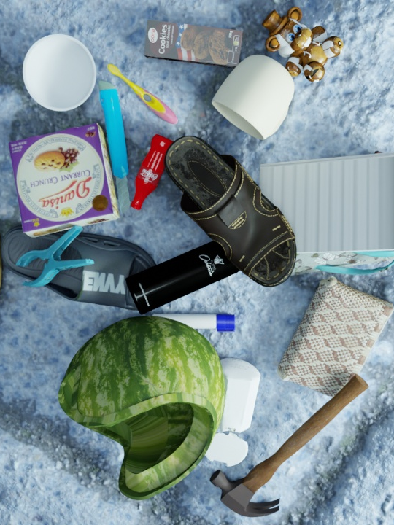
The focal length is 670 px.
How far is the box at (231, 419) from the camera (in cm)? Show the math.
Edge pixels: (242, 360), (226, 465)
Physical size across the view ~ 17.2 cm
Size in the image = sqrt((242 - 226)**2 + (465 - 360)**2) = 106 px
Depth = focal length * physical size / size in the image = 670 * 17.2 / 106 = 108.7 cm
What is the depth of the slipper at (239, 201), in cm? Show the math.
Edge pixels: (171, 145), (290, 274)
Physical size across the view ~ 25.8 cm
Size in the image = sqrt((290 - 171)**2 + (274 - 145)**2) = 176 px
Depth = focal length * physical size / size in the image = 670 * 25.8 / 176 = 98.2 cm
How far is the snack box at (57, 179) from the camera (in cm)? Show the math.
Edge pixels: (15, 187), (110, 167)
Physical size across the view ~ 14.9 cm
Size in the image = sqrt((110 - 15)**2 + (187 - 167)**2) = 97 px
Depth = focal length * physical size / size in the image = 670 * 14.9 / 97 = 102.9 cm
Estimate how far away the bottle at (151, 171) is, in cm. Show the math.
Edge pixels: (164, 136), (135, 209)
Physical size across the view ~ 12.1 cm
Size in the image = sqrt((164 - 135)**2 + (209 - 136)**2) = 79 px
Depth = focal length * physical size / size in the image = 670 * 12.1 / 79 = 102.6 cm
